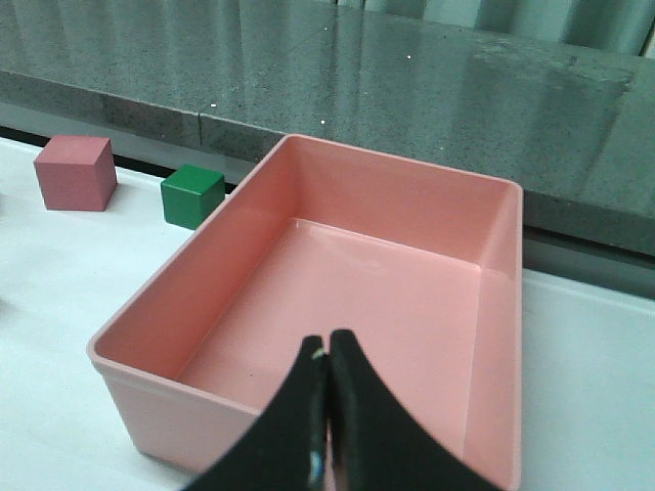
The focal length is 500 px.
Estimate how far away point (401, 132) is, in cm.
57.2
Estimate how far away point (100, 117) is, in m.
0.594
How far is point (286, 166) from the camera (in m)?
0.513
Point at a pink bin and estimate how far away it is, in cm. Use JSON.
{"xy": [308, 184], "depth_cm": 53.8}
